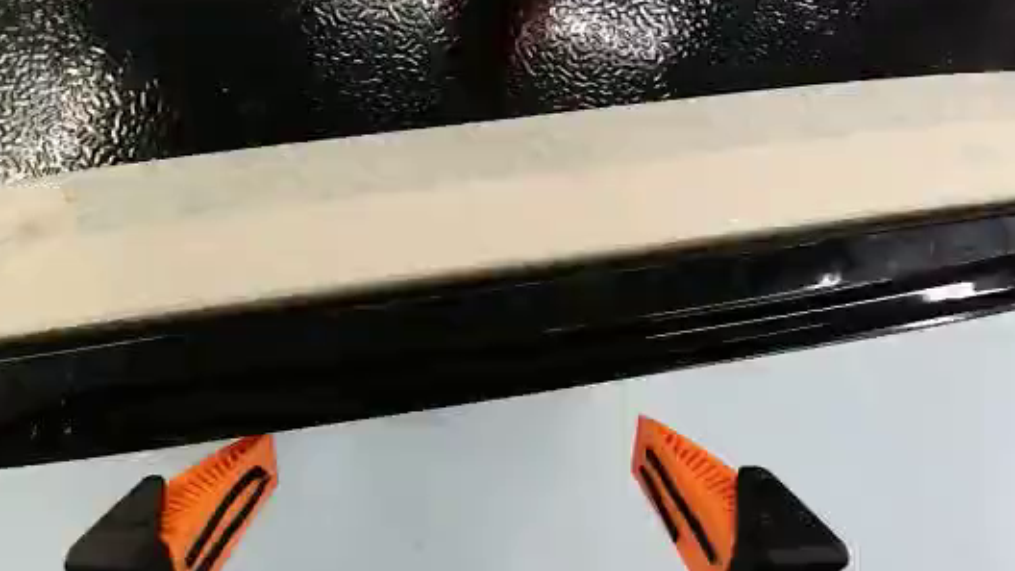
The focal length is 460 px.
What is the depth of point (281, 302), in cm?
14.3
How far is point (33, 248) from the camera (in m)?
0.139
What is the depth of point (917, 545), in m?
0.936
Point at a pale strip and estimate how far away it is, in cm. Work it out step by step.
Position in the image: (158, 239)
Edges: (461, 126), (482, 271)
Size in the image = sqrt((482 - 461)^2 + (271 - 126)^2) = 147 px
Real size: about 4.9 cm
Depth = focal length * real size / size in the image = 460 * 4.9 / 147 = 15.3 cm
